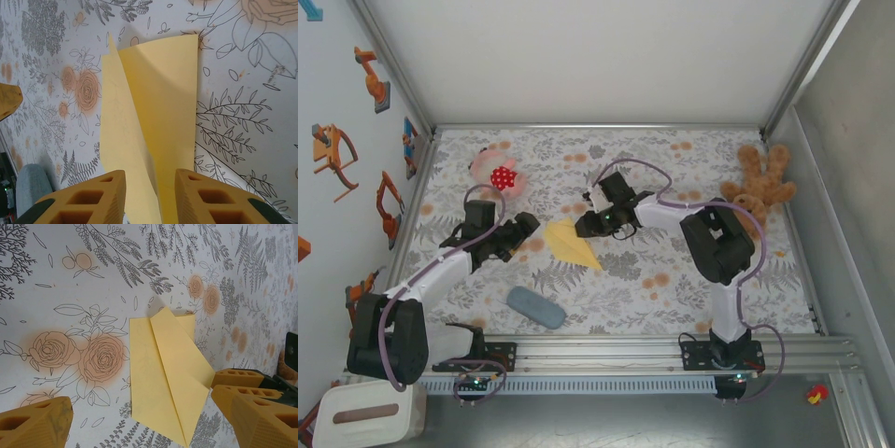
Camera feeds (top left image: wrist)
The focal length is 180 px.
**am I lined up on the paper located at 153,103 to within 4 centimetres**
Yes.

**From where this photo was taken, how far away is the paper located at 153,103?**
Roughly 13.2 centimetres.

